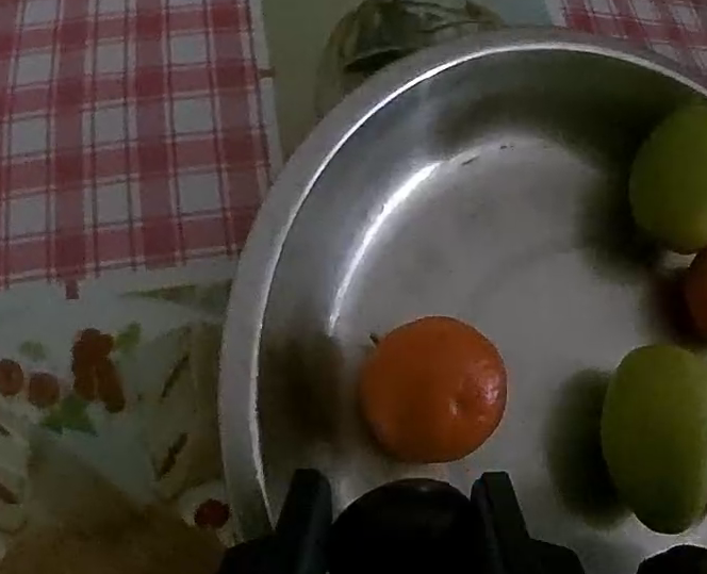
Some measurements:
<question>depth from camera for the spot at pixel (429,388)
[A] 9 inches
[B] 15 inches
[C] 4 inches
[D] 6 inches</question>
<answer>D</answer>
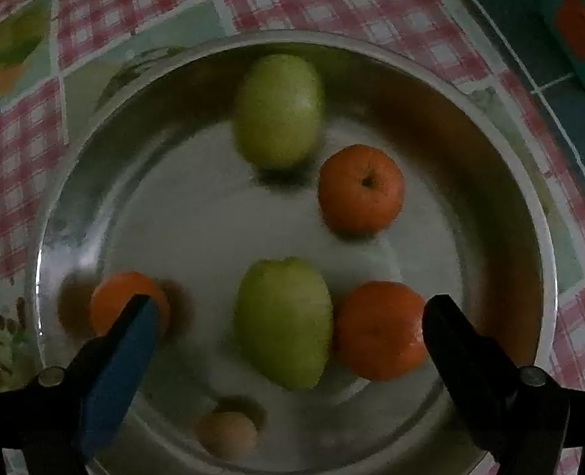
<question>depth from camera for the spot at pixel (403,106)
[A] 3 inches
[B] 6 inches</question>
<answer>B</answer>
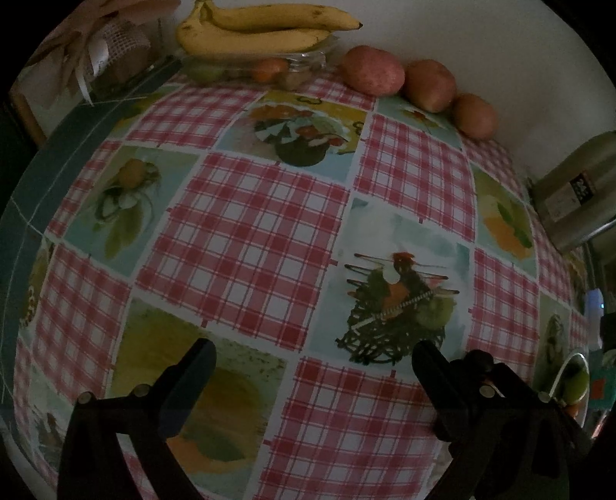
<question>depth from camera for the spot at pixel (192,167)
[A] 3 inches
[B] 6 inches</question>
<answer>B</answer>
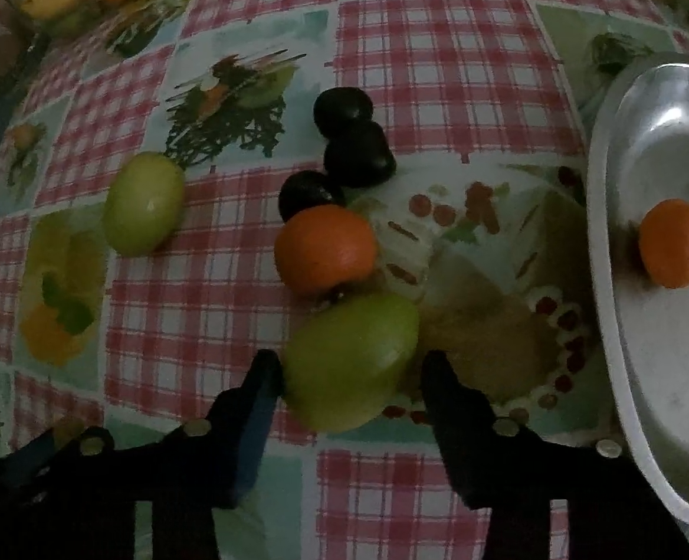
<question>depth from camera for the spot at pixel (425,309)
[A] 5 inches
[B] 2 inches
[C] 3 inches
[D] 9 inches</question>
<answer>A</answer>
